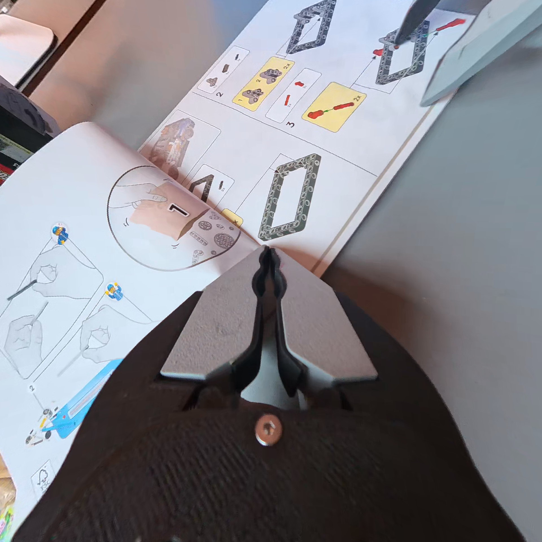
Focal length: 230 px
Of the pair the point at (10, 57) and the point at (286, 34), the one farther out is the point at (10, 57).
As the crow flies, the point at (444, 158) to the point at (286, 34) is 18.0cm.
Along the camera's viewing axis, the point at (281, 400) is 13.4cm out.
Between the point at (232, 290) and the point at (130, 218), the nearer to the camera turns out to be the point at (232, 290).
